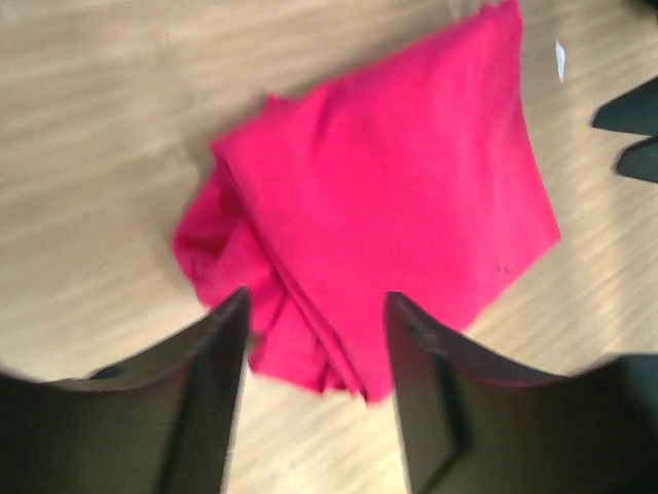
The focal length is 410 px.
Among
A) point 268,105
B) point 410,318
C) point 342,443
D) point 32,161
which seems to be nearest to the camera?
point 410,318

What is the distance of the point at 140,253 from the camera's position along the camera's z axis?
207mm

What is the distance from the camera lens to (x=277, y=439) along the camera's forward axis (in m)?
0.26

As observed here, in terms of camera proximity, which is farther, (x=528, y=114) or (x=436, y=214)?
(x=528, y=114)

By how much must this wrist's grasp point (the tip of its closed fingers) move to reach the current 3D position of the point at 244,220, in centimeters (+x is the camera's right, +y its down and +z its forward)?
(-4.0, -3.3, 5.4)

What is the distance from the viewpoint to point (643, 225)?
16.14 inches

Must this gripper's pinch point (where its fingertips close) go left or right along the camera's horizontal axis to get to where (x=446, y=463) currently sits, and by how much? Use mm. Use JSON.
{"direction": "right", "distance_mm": 27}

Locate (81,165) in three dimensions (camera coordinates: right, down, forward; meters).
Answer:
(-0.118, -0.040, 0.190)

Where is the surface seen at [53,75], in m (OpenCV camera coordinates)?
(-0.125, -0.078, 0.181)

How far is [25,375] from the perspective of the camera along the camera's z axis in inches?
7.57

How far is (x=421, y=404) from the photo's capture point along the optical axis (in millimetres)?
100

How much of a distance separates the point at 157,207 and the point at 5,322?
86 millimetres

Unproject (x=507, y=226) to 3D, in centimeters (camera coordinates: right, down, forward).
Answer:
(11.8, -1.5, 26.7)

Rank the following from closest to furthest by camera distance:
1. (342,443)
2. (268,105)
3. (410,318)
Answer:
1. (410,318)
2. (268,105)
3. (342,443)

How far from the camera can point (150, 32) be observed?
0.20 m

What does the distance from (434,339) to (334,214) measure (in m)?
0.13

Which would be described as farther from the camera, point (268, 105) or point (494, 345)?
point (494, 345)

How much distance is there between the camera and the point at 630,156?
196 millimetres

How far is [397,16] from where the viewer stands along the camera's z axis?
0.25 meters

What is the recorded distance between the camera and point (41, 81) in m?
0.18

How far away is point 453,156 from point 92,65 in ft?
0.62

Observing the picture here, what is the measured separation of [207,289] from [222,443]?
0.10 m

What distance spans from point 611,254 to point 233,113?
1.245 feet

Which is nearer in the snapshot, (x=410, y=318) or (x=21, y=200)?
(x=410, y=318)

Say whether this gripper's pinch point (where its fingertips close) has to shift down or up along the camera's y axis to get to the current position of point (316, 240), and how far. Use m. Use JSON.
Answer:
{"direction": "up", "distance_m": 0.023}

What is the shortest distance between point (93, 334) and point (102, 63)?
13.2 centimetres

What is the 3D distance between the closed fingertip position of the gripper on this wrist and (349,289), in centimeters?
7.4
